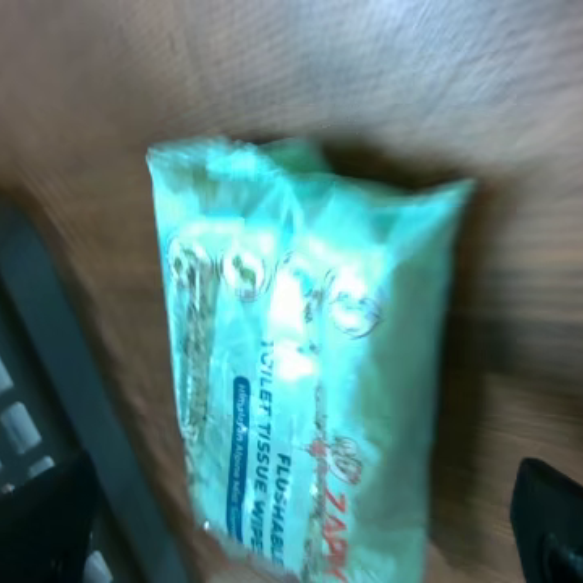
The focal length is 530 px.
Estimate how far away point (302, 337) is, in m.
0.114
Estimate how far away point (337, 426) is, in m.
0.115
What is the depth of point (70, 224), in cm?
24.8
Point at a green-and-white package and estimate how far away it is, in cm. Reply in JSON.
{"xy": [306, 251], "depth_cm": 10.5}
